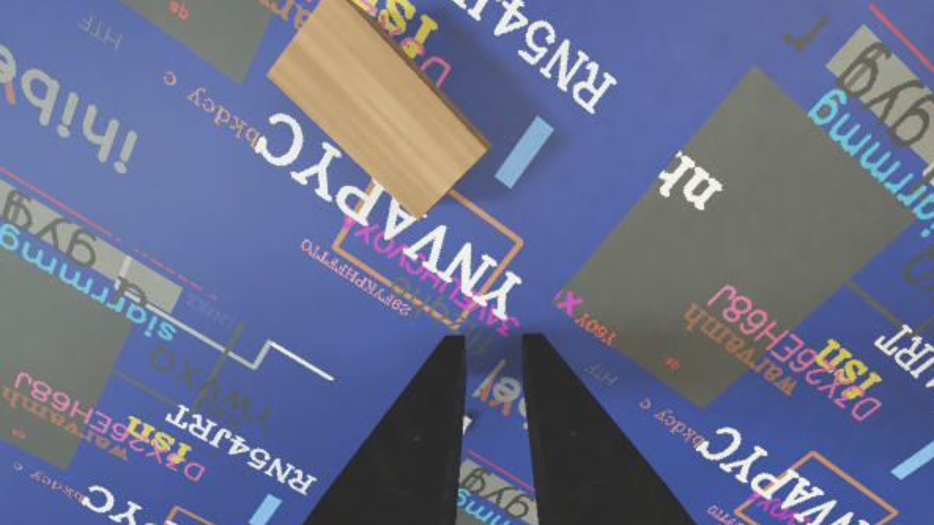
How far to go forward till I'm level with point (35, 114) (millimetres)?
13
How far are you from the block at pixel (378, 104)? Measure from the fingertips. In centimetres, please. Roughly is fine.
7
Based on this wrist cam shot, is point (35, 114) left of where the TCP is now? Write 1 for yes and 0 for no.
1
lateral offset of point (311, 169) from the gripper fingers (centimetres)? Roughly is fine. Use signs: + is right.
-5
